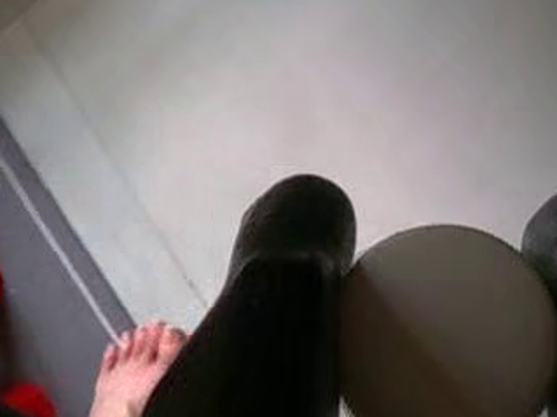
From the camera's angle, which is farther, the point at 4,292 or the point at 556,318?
the point at 4,292

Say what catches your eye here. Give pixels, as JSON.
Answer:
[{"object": "small clear bottle", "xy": [447, 353]}]

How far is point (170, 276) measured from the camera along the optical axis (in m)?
0.767

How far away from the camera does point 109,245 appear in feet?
2.597

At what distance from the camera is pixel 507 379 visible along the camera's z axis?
75 millimetres

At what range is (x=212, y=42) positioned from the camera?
2.396 ft

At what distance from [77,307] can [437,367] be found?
2.540 ft

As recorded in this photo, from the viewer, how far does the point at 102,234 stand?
0.795 m

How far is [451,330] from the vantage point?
79 mm

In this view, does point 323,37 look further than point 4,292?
No

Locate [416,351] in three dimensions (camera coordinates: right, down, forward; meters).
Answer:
(0.016, 0.016, 0.079)

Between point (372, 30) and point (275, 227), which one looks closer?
point (275, 227)

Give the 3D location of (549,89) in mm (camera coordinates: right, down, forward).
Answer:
(241, -107, 601)

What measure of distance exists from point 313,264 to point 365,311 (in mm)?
11

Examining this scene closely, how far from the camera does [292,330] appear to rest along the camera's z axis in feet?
0.220

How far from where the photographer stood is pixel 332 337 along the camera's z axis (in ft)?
0.243

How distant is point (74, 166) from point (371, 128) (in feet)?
1.101

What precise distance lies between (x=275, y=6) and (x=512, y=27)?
0.766 feet
